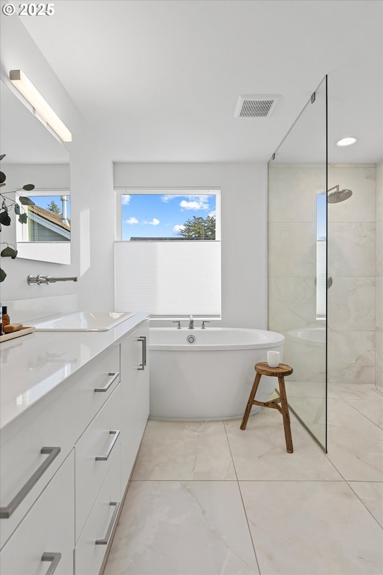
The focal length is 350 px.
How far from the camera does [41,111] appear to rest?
188 centimetres

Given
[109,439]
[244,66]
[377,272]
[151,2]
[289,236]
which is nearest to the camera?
[109,439]

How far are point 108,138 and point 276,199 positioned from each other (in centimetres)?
169

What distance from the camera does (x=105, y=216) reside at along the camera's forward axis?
3439mm

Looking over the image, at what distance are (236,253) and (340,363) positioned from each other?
165cm

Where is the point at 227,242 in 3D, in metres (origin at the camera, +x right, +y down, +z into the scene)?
(0.39, -0.49, 3.79)

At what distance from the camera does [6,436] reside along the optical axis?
513 mm

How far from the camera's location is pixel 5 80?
1560 mm

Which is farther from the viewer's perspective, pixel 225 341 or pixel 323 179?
pixel 225 341

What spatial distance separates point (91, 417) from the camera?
1.00 meters

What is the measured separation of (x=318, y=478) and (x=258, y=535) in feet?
1.97

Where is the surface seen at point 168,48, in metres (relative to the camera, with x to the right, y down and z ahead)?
(-0.13, -1.32, 1.91)

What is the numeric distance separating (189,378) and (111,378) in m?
1.54

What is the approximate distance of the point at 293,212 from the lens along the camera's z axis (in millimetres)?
2949

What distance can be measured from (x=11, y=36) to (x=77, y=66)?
1.58ft

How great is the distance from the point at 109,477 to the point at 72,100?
237 cm

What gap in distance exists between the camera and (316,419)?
93.5 inches

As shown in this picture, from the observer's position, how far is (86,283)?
2.82 m

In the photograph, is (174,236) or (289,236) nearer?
(289,236)

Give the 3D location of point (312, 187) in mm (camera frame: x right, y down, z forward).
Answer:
(869, -714, 2490)

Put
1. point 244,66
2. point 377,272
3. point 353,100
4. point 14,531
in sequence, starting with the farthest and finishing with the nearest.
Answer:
point 377,272, point 353,100, point 244,66, point 14,531

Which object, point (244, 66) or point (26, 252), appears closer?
point (26, 252)

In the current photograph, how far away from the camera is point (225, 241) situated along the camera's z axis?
3.79 meters
